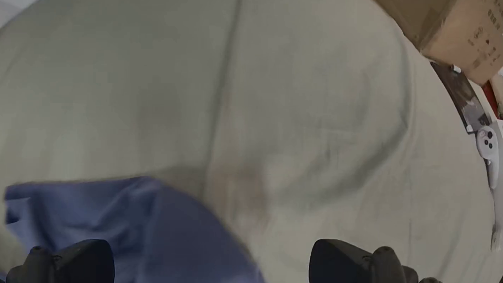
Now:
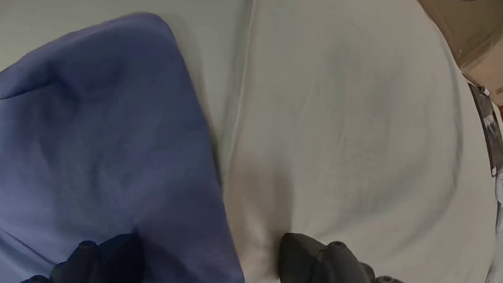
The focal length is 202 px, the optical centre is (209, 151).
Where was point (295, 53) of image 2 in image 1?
[255, 47]
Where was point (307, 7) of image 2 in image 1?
[266, 21]
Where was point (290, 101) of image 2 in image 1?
[250, 71]
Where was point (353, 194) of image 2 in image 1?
[297, 117]
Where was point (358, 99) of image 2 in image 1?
[298, 68]
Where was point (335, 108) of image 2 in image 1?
[280, 73]
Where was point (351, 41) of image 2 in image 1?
[296, 37]
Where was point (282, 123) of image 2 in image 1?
[245, 81]
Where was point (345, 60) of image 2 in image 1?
[290, 48]
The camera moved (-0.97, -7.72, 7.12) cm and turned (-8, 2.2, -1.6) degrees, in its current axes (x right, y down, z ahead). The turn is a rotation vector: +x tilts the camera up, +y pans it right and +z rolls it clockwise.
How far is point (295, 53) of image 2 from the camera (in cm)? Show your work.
Same point in image 1: (255, 47)
Lens distortion: too large to triangulate
Depth ≈ 11.6 cm
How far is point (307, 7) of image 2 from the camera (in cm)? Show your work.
Same point in image 1: (266, 21)
Lens distortion: too large to triangulate
Depth ≈ 12.8 cm
